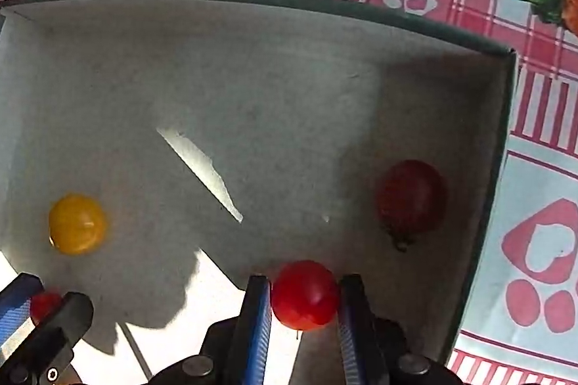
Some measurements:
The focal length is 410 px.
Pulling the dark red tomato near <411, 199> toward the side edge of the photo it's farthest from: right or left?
left
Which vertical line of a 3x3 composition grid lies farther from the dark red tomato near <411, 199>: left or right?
left
